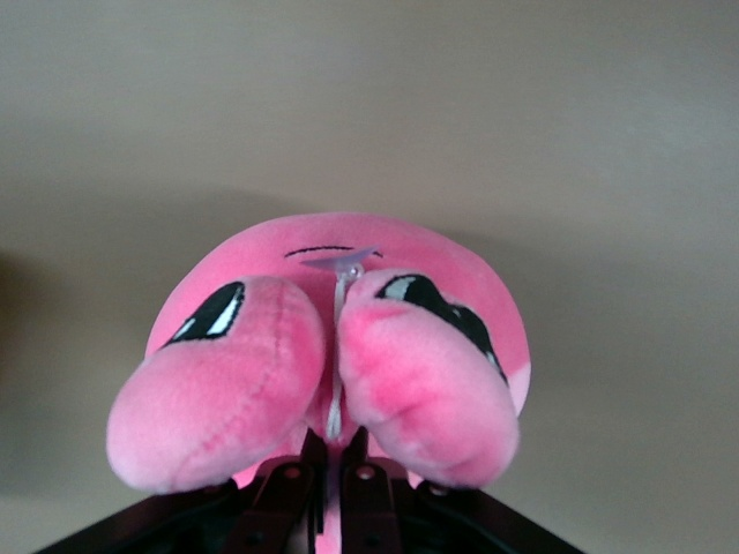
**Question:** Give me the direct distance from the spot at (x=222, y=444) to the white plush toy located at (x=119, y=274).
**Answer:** I can't answer that: there isn't a white plush toy in the photo.

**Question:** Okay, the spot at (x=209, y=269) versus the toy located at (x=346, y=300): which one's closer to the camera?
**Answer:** The toy located at (x=346, y=300), it seems.

